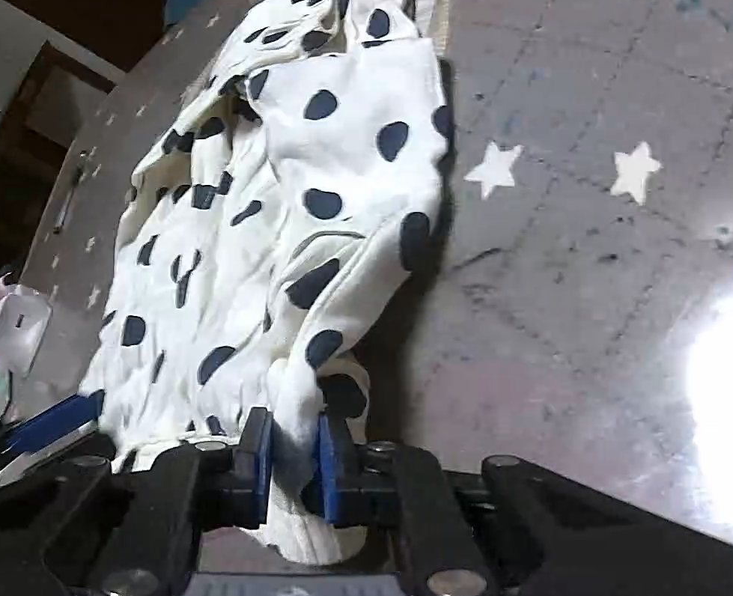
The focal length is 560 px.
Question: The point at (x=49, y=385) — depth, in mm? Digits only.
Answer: 475

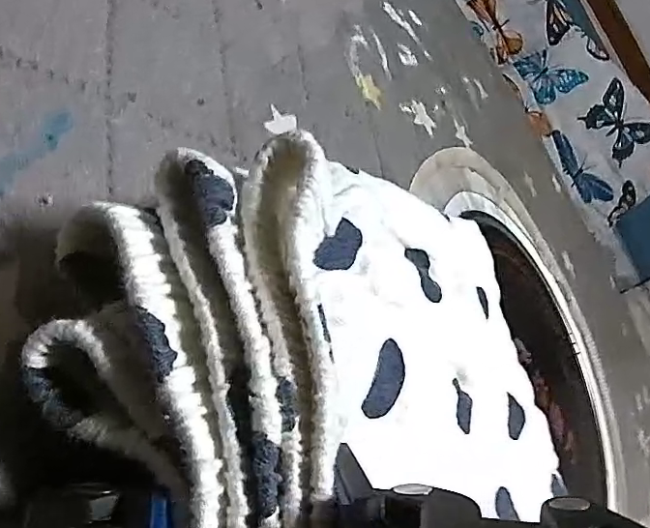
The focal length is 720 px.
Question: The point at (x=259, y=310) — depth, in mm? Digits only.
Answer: 126

